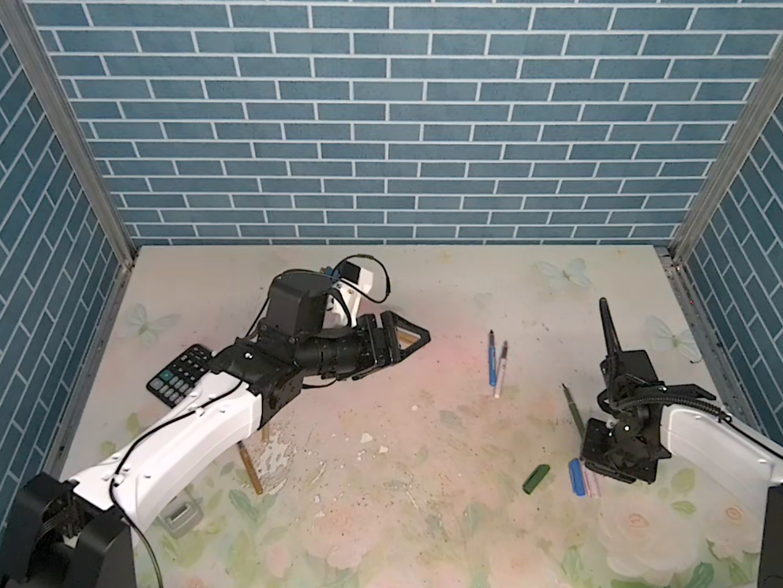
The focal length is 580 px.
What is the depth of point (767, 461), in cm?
51.4
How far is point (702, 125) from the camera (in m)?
1.047
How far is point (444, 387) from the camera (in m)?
1.028
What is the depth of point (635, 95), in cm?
100.1
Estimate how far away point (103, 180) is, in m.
1.118
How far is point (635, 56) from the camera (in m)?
0.950
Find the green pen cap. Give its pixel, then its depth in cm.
(535, 478), 91.3 cm
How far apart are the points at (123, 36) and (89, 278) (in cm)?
46.0
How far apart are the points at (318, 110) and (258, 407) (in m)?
0.625
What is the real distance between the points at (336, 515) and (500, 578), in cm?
25.3
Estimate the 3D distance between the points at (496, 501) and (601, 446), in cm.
18.3
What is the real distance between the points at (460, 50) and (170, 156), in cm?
56.2
